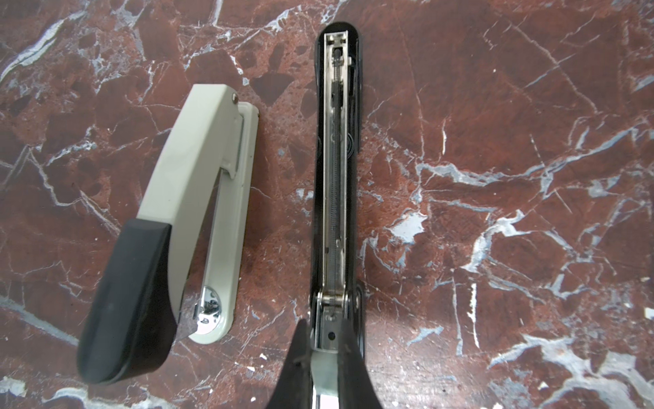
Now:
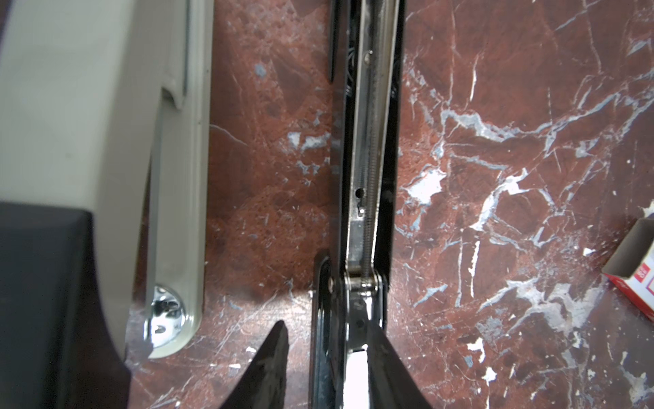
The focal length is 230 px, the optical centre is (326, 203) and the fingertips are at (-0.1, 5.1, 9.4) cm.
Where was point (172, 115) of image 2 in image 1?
[227, 182]
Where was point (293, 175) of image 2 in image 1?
[298, 218]
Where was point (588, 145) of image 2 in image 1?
[606, 184]
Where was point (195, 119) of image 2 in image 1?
[240, 183]
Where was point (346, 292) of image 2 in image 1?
[318, 305]
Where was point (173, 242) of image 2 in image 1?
[220, 260]
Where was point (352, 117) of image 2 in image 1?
[321, 177]
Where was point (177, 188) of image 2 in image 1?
[226, 225]
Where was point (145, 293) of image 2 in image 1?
[200, 293]
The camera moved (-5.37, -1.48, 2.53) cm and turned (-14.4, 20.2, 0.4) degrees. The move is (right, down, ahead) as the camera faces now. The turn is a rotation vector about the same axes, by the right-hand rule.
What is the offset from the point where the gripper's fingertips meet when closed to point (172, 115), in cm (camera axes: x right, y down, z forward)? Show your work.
Same point in image 1: (227, 182)
Lens distortion: small
With the camera's turn undone = (227, 182) rotated by (14.4, -20.2, -0.4) degrees = (95, 107)
Disparity in x = 95 − 172 = -77 px
Pixels from centre = 95 − 326 = -231 px
Depth = (focal length × move right − pixels from centre × move ahead) ÷ disparity = (230 × (-5.37) − (-231) × 2.53) ÷ (-77) = (-1235.1 − (-584.43)) ÷ (-77) = -650.67 ÷ (-77) = 8.5 cm
Right of the camera ≈ -5.7 cm
Down from the camera ≈ -3.1 cm
Offset = (right, down, depth) − fingertips = (-5.7, -3.1, 8.5) − (-0.1, 5.1, 9.4) = (-5.6, -8.2, -0.9) cm
Between the fingers? no
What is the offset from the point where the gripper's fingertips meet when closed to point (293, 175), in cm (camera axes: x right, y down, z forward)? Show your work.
Same point in image 1: (298, 218)
Lens distortion: small
With the camera's turn undone = (298, 218) rotated by (14.4, -20.2, -0.4) degrees = (206, 158)
Disparity in x = 206 − 293 = -87 px
Pixels from centre = 206 − 326 = -120 px
Depth = (focal length × move right − pixels from centre × move ahead) ÷ disparity = (230 × (-5.37) − (-120) × 2.53) ÷ (-87) = (-1235.1 − (-303.6)) ÷ (-87) = -931.5 ÷ (-87) = 10.7 cm
Right of the camera = (x − centre x) × depth ÷ focal length = (293 − 326) × 10.7 ÷ 230 = -1.5 cm
Down from the camera = (y − centre y) × depth ÷ focal length = (175 − 203) × 10.7 ÷ 230 = -1.3 cm
Offset = (right, down, depth) − fingertips = (-1.5, -1.3, 10.7) − (-0.1, 5.1, 9.4) = (-1.4, -6.4, 1.3) cm
Between the fingers? no
